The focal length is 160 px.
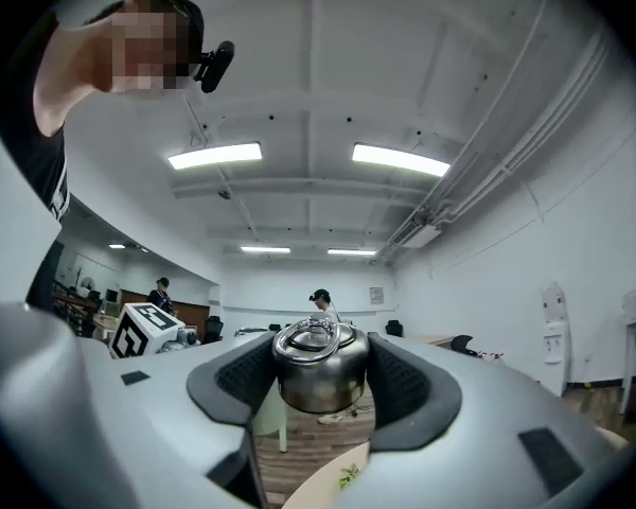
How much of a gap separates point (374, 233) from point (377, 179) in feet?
5.66

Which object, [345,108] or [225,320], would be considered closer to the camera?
[345,108]

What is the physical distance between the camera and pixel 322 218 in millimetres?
3706

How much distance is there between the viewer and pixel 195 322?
13.824 feet

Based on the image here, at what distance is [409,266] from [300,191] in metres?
3.62

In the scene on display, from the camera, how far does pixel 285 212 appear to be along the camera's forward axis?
3.52m

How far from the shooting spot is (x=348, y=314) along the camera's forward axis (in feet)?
15.22

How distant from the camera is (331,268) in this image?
507.9 cm

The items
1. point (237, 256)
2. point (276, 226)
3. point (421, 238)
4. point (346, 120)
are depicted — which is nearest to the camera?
point (346, 120)

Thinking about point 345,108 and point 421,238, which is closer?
point 345,108

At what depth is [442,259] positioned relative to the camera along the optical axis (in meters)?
2.97

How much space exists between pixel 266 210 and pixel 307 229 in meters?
1.16

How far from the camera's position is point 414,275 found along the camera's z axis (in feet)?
12.94

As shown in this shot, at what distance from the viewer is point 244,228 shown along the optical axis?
4.06 metres

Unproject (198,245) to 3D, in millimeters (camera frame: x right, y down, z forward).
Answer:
(-3086, -236, 3620)

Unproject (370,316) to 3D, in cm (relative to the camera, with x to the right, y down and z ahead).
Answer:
(162.1, 192.8, 463.8)

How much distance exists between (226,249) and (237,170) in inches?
118.47
